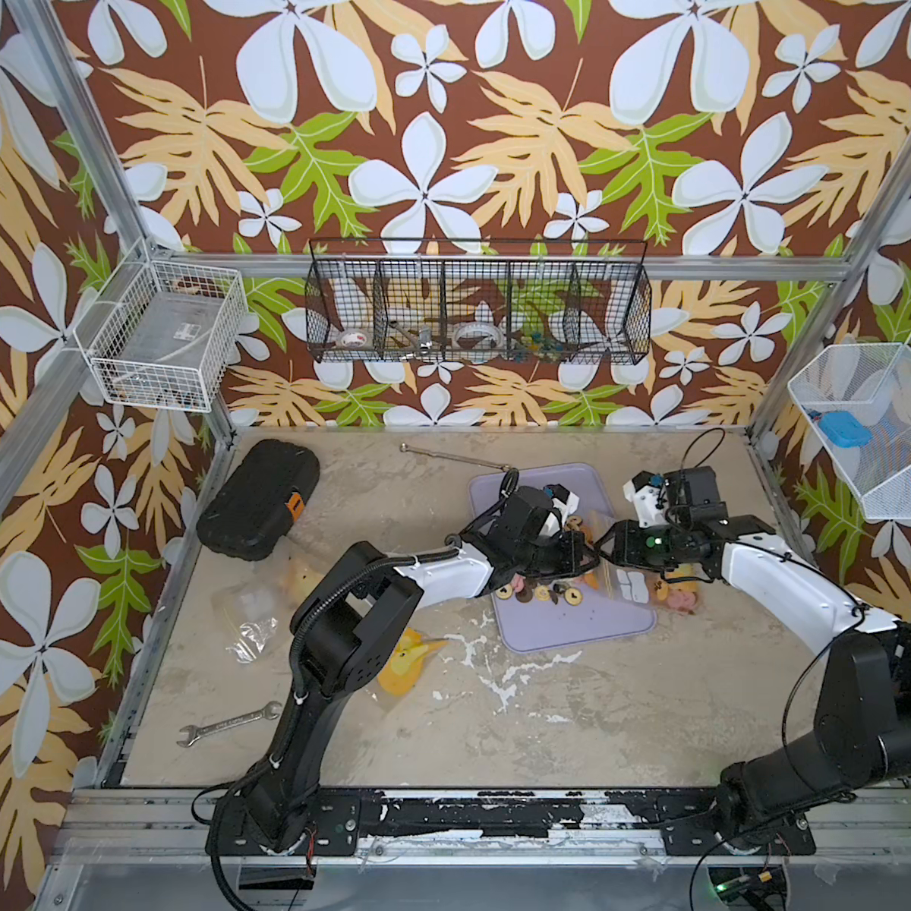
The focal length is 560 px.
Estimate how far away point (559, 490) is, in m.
0.89
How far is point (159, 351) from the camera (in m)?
0.84
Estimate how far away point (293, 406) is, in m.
1.23
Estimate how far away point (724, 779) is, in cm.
69.7
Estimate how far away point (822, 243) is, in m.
0.94
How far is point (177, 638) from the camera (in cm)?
93.3
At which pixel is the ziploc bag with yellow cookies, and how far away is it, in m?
(241, 606), 0.935 m
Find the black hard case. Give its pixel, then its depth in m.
(265, 493), 1.038 m
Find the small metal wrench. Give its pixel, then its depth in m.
(196, 731), 0.827 m
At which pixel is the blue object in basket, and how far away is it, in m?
(842, 428), 0.865 m
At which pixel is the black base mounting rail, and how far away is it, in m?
(688, 821), 0.755 m
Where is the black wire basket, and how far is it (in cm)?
(557, 301), 98.8 cm
